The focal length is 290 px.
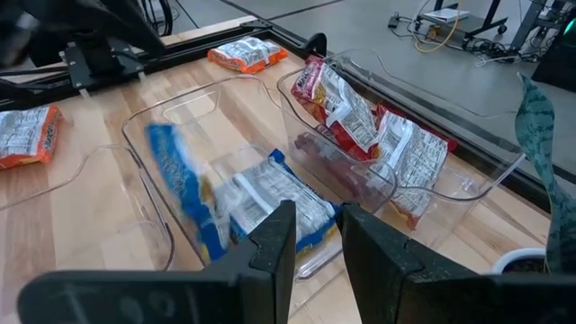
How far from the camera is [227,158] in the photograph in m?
0.413

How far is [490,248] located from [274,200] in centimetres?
23.7

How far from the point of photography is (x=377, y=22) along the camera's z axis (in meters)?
2.967

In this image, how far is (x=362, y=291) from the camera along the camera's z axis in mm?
80

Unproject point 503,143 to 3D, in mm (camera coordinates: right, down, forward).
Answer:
(280, -28, 381)

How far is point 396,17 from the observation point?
2.961 m

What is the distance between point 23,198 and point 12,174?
0.064m

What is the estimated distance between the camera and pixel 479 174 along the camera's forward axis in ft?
1.250

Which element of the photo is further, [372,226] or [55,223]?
[55,223]

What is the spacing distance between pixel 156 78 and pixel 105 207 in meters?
0.319

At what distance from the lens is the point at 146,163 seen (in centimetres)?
41.2

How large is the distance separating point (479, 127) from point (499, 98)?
2.074m

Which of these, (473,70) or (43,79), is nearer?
(43,79)

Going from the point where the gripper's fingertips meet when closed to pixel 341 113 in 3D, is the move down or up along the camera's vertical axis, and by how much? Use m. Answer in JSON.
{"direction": "up", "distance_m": 0.068}

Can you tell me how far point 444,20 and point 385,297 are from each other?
3178 millimetres

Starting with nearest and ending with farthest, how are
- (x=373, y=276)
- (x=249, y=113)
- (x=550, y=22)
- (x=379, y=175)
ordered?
(x=373, y=276)
(x=379, y=175)
(x=249, y=113)
(x=550, y=22)

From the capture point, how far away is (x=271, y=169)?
341 millimetres

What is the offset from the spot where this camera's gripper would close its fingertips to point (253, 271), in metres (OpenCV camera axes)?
(-0.018, 0.003, -0.052)

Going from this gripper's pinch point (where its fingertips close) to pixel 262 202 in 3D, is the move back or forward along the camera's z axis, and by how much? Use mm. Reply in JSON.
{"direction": "forward", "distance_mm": 198}

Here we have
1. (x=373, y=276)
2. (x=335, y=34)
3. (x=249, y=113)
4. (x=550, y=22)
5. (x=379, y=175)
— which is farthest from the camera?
(x=335, y=34)

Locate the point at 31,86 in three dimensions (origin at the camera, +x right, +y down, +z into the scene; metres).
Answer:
(-0.467, -0.138, 0.509)

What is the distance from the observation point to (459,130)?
414 millimetres

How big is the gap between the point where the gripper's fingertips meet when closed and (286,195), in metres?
0.203

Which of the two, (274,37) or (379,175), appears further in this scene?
(274,37)

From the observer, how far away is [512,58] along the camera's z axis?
2390 mm

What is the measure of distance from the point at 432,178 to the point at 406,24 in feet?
10.447

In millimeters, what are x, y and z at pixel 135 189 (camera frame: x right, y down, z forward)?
(-208, 33, 379)
